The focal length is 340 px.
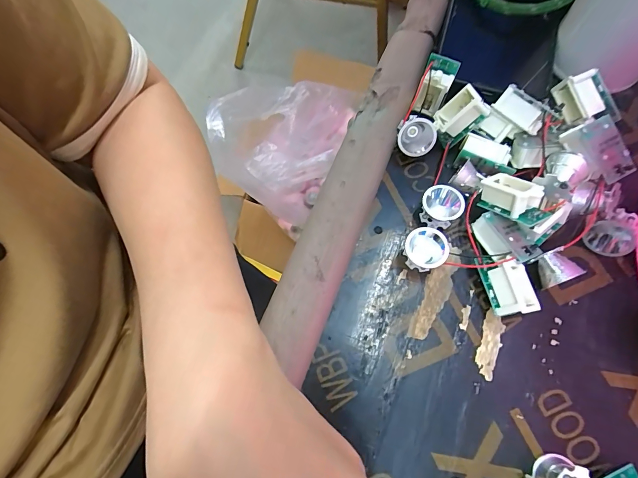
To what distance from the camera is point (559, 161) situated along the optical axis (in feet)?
0.575

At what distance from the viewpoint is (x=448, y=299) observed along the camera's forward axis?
0.193 metres

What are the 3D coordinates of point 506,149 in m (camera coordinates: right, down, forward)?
(0.112, -0.053, 0.204)

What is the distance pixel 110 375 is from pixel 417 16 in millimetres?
345

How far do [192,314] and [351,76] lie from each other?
3.496 ft

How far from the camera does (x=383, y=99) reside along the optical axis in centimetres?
23.0

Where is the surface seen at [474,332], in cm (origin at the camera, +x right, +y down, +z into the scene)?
(8.5, 5.1, 18.7)

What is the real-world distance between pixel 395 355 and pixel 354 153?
122mm

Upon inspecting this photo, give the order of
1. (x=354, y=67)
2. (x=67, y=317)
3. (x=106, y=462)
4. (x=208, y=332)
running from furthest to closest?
(x=354, y=67) > (x=106, y=462) > (x=67, y=317) > (x=208, y=332)

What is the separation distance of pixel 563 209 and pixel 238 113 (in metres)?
0.447

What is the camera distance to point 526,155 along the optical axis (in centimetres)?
19.8

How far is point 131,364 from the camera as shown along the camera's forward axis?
0.238 m

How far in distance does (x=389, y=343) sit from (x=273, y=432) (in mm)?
82

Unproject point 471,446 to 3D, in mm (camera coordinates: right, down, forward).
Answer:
(75, 102, 168)

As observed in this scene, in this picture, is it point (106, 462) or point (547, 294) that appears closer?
point (547, 294)

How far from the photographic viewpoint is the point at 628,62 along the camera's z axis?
21.7 centimetres

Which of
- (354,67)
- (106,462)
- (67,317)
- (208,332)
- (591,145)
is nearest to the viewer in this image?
(208,332)

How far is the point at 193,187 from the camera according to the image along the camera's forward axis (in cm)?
21.3

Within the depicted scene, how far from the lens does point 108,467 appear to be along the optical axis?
0.219 metres

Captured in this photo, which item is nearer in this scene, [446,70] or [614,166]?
[614,166]

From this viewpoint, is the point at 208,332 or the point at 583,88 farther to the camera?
the point at 583,88

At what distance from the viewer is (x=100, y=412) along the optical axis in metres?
0.229

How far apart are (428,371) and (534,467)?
2.45 inches
